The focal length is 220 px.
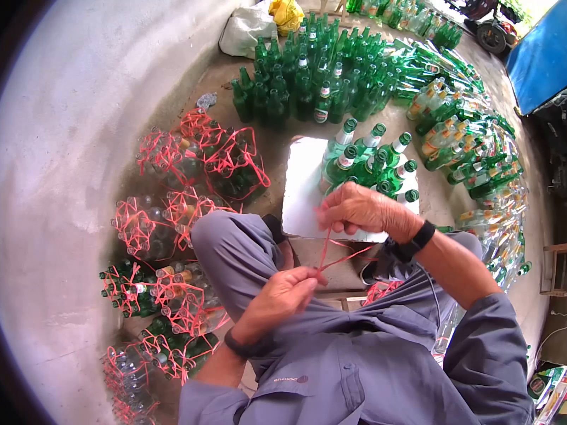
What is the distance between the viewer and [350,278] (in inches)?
31.90

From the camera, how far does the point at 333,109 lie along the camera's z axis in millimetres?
849

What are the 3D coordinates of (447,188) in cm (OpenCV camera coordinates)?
(81.3, -12.3, 86.3)

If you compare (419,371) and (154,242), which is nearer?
(419,371)

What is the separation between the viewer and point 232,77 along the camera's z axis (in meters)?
1.012

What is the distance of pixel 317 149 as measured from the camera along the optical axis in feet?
2.277

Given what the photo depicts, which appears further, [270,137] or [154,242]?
[270,137]

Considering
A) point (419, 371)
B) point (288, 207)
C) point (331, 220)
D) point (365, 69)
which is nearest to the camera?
point (419, 371)

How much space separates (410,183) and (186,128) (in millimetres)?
1007

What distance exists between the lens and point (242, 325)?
0.293 meters

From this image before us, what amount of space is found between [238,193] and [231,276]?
1.342 ft

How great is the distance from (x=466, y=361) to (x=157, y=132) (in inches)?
39.72

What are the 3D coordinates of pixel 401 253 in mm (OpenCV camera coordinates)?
(192, 68, 318)

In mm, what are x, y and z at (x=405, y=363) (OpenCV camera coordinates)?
(176, 234, 235)

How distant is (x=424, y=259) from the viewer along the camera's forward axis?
28.3 cm

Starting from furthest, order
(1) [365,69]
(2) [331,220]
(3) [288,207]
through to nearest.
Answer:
(1) [365,69], (3) [288,207], (2) [331,220]

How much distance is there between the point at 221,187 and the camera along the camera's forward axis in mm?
726

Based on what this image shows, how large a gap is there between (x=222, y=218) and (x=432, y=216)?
92.1 centimetres

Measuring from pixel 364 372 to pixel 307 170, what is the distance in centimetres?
57.5

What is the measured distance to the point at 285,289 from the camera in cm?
30.4

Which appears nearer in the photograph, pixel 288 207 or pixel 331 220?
pixel 331 220

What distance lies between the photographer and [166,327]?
617 mm

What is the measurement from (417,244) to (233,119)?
98.3 centimetres
